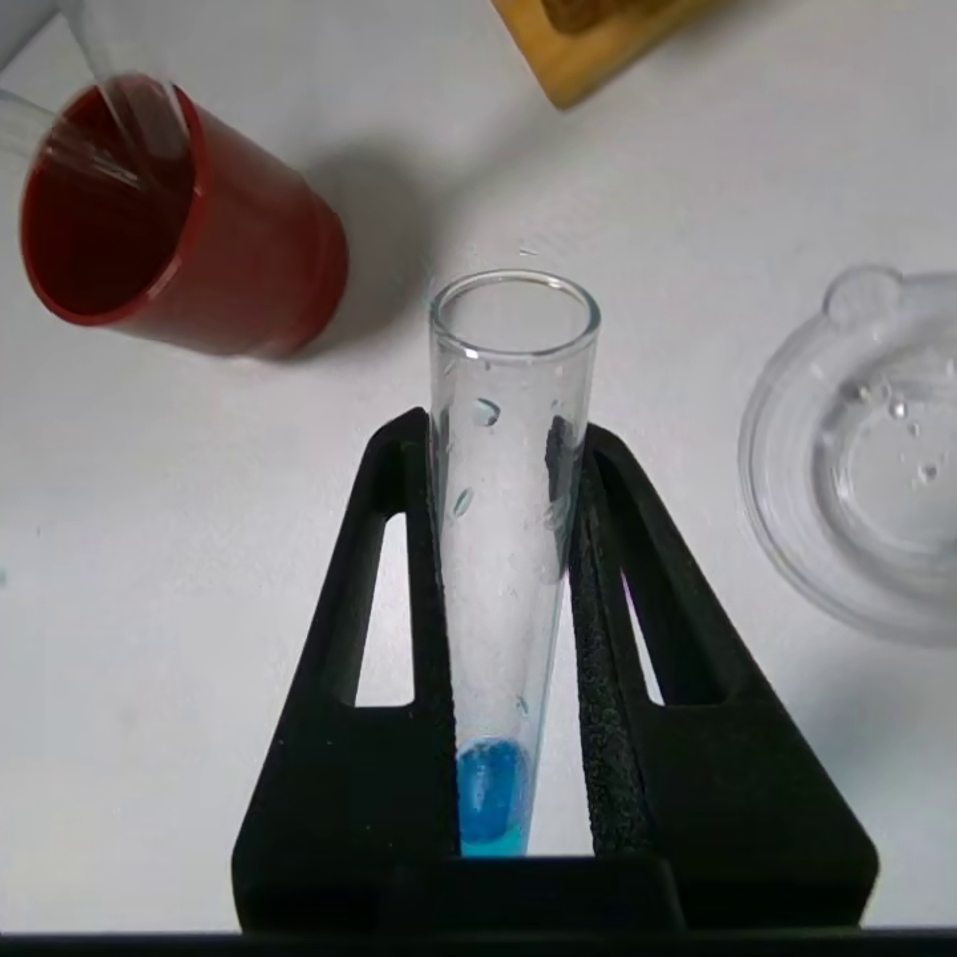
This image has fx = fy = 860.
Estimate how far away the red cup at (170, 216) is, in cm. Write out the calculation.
True span ≈ 11.1 cm
Opposite edges: (25, 186), (346, 254)
Apparent span = sqrt((346 - 25)^2 + (254 - 186)^2) = 328 px
Distance from the camera = focal length * true span / apparent span = 860 * 11.1 / 328 = 29.1 cm
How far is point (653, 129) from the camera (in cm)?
28.6
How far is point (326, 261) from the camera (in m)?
0.314
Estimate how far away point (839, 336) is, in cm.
25.2
